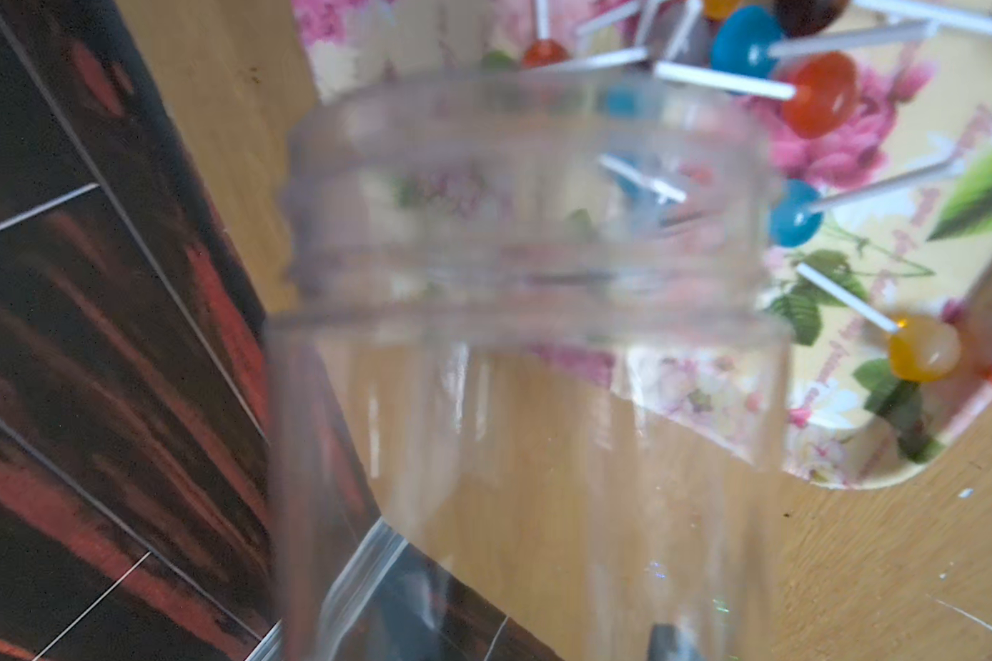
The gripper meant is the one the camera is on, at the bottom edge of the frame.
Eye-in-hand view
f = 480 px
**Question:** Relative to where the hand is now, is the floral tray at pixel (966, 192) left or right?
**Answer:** I'm going with right.

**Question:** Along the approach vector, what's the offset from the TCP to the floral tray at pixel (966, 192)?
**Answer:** 4.6 cm in the pointing direction.

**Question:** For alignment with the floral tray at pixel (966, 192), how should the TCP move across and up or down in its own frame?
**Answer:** It's 9.6 cm to the right and 7.6 cm up.

